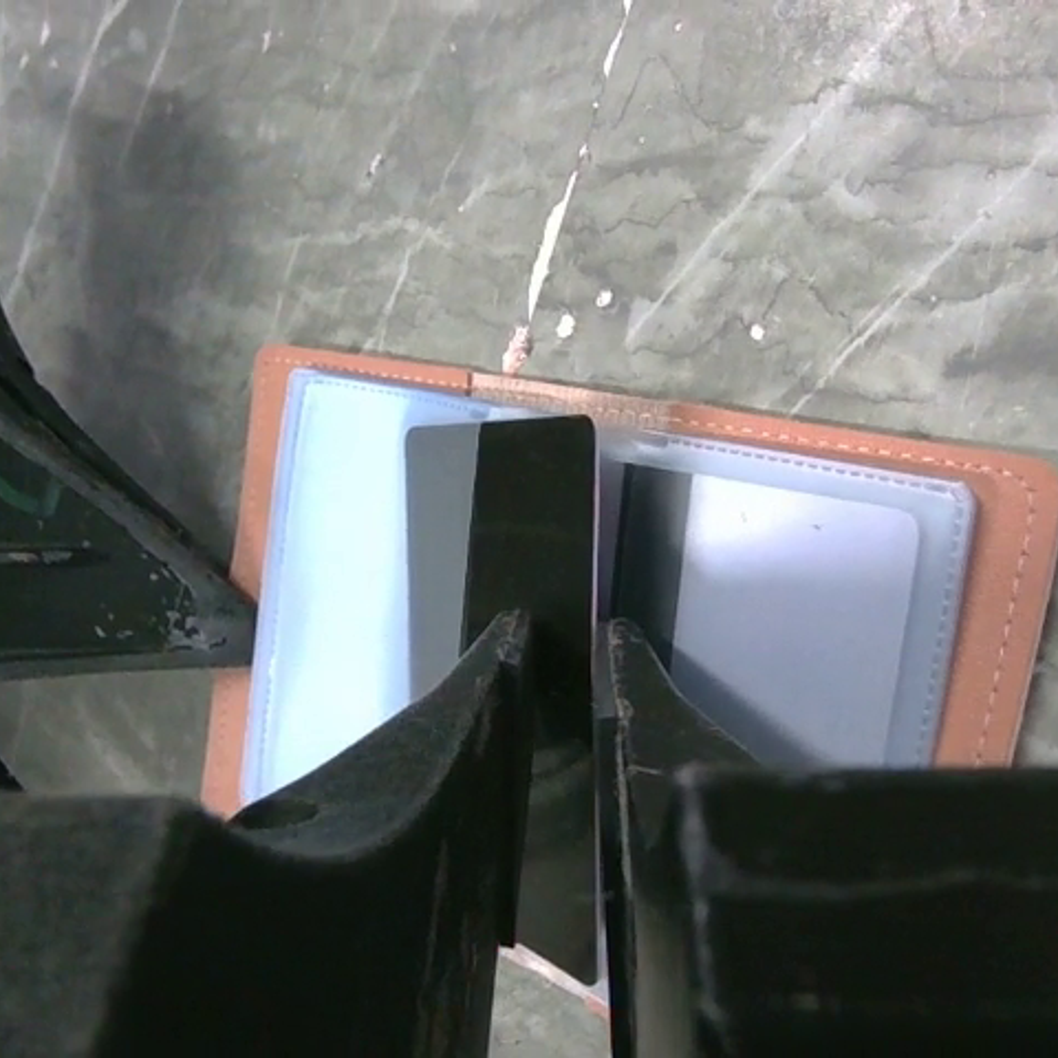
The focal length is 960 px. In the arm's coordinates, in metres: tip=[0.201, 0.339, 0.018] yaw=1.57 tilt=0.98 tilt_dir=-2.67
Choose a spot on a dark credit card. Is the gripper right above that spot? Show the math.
Dark credit card: pixel (532, 512)
Going straight down, the gripper lands at: (618, 633)
Offset right in the image ≈ -0.006 m
Offset up in the image ≈ 0.020 m
Image right, in the arm's axes = (cos(yaw), sin(yaw)) = (cos(1.57), sin(1.57)) = (0.001, 1.000)
Image up, in the arm's axes = (-sin(yaw), cos(yaw)) = (-1.000, 0.001)
Move = offset right × image right + offset up × image up = -0.006 × (0.001, 1.000) + 0.020 × (-1.000, 0.001) = (-0.020, -0.006) m
Target = tip + move = (0.201, 0.339) + (-0.020, -0.006) = (0.181, 0.333) m
Length of the move = √((-0.020)² + (-0.006)²) = 0.021 m
Lined up (within 0.02 m)? 0.021 ≥ 0.02, so no
